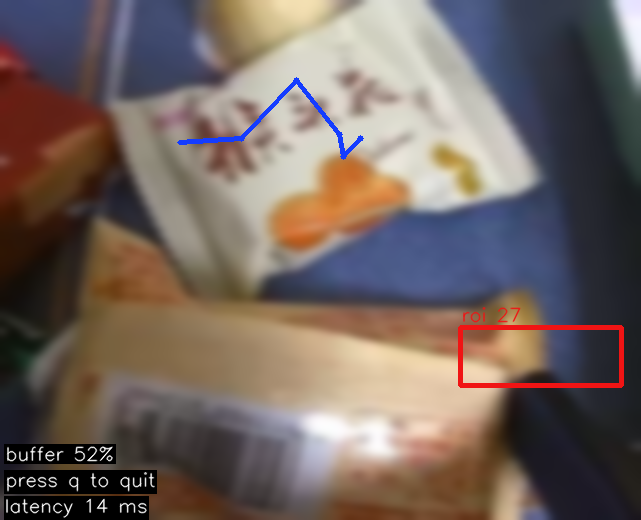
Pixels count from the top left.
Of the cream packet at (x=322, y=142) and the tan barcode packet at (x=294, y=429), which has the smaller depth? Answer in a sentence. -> Looking at the cream packet at (x=322, y=142) and the tan barcode packet at (x=294, y=429), the camera sits closer to the tan barcode packet.
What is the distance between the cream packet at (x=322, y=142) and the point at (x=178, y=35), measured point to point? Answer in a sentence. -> distance from the cream packet at (x=322, y=142) to the point at (x=178, y=35) is roughly 7.1 centimeters
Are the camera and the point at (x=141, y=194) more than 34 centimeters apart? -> nope
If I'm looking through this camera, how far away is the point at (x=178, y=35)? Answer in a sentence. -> From where the picture was taken, the point at (x=178, y=35) is about 16.7 centimeters away.
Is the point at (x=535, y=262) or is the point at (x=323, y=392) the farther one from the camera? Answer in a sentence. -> Of the pair the point at (x=535, y=262) and the point at (x=323, y=392), the one farther out is the point at (x=535, y=262).
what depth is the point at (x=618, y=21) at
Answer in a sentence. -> Measured from the camera, the point at (x=618, y=21) is 11.7 centimeters away.
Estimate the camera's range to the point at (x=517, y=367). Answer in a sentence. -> Relative to the camera, the point at (x=517, y=367) sits at a depth of 11.1 centimeters.
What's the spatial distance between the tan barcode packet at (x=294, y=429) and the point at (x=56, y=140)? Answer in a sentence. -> The distance separating the tan barcode packet at (x=294, y=429) and the point at (x=56, y=140) is roughly 8.8 centimeters.
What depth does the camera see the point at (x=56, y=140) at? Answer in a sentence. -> Judging by eye, the point at (x=56, y=140) is 12.8 centimeters from the camera.
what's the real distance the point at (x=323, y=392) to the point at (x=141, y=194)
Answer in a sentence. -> Between the point at (x=323, y=392) and the point at (x=141, y=194), the distance is 7.2 centimeters.
